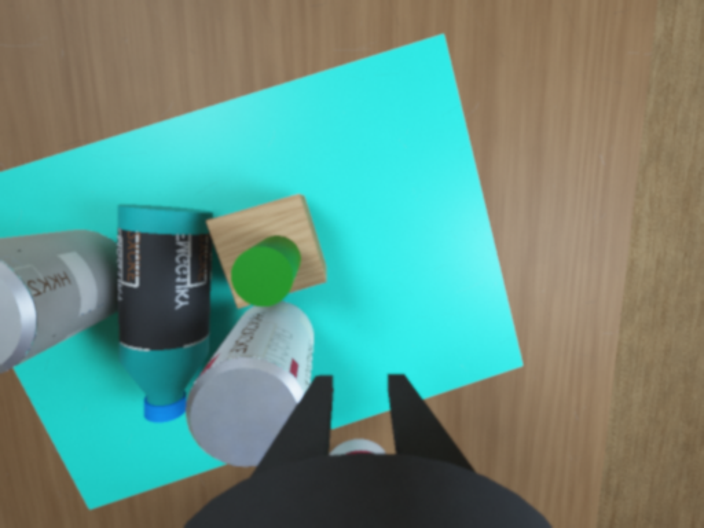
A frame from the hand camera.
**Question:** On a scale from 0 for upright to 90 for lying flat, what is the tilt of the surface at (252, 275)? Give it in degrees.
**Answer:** 90 degrees.

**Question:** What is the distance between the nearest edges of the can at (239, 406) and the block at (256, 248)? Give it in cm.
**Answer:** 1.3 centimeters.

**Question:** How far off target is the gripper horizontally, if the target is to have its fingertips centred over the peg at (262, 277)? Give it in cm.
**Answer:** 5.1 centimeters.

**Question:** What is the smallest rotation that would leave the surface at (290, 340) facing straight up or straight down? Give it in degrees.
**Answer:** 90 degrees.

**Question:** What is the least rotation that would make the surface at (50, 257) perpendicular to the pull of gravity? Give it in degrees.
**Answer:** 90 degrees.

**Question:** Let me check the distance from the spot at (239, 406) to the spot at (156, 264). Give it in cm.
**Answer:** 11.2 centimeters.

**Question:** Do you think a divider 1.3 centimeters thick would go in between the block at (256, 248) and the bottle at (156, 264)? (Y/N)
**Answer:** N.

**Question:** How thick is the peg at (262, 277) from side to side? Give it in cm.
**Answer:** 3.1 centimeters.

